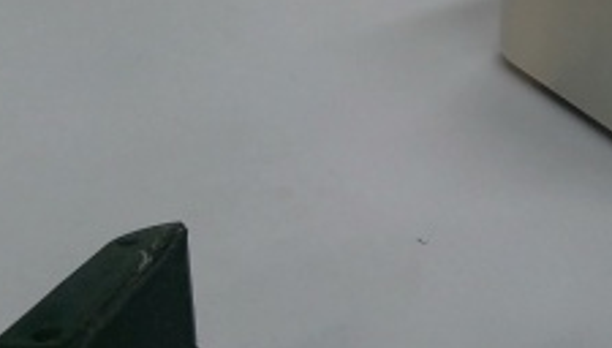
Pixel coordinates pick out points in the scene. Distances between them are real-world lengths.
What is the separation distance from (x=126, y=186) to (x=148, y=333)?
0.17m

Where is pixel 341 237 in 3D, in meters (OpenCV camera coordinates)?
(0.014, 0.024, 0.221)

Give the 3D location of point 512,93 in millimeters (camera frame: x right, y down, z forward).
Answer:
(99, -38, 277)

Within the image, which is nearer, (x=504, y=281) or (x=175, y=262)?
(x=175, y=262)

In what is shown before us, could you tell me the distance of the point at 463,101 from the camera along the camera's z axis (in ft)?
0.90

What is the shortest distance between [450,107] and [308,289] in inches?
4.69

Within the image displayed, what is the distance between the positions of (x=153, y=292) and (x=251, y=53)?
9.60 inches

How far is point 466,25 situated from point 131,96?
7.03 inches

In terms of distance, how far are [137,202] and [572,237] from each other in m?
0.17

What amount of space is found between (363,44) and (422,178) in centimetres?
10.5

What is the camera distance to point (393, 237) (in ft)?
0.72

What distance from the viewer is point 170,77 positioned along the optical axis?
12.03 inches

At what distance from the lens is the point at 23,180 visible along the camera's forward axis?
0.842ft

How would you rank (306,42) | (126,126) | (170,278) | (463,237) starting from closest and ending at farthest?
(170,278)
(463,237)
(126,126)
(306,42)

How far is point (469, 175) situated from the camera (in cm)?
24.0

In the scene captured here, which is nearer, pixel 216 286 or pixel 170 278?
pixel 170 278

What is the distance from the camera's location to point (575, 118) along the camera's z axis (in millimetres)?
261

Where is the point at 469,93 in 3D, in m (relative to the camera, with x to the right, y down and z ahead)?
(0.078, -0.038, 0.279)

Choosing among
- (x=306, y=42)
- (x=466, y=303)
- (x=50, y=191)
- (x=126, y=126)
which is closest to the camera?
(x=466, y=303)

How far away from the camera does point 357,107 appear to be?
0.28 metres

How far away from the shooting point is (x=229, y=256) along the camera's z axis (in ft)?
0.72

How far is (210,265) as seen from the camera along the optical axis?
216 millimetres

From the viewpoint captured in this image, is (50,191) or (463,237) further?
(50,191)
